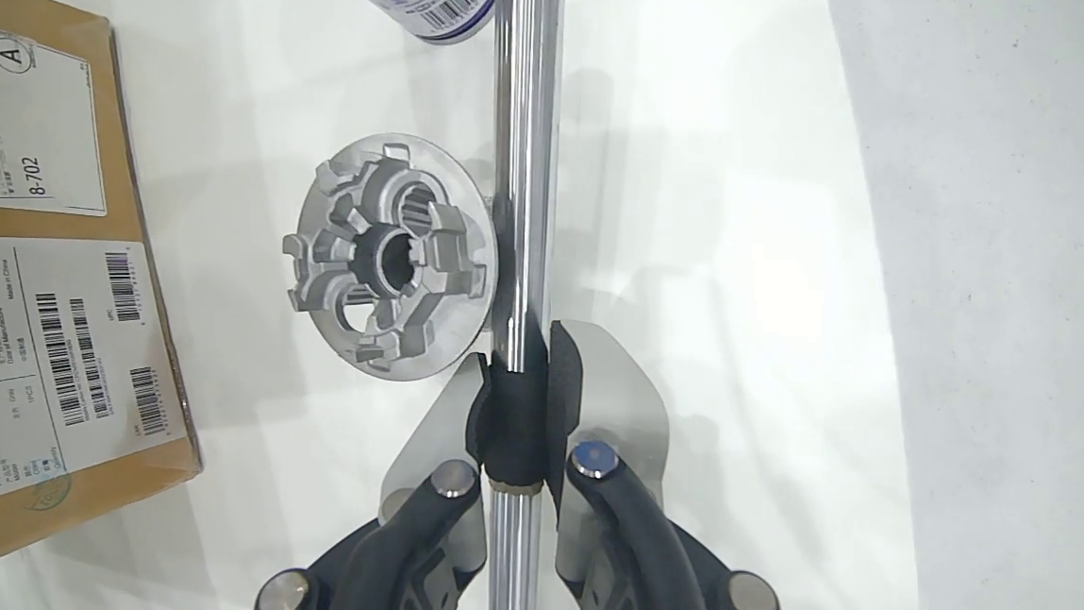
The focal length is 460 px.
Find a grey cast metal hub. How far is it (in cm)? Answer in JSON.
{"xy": [377, 201], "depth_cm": 10.9}
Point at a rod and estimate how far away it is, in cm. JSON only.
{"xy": [528, 11], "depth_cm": 9.9}
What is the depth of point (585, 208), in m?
0.147
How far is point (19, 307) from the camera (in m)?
0.180
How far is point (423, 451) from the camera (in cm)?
9.7
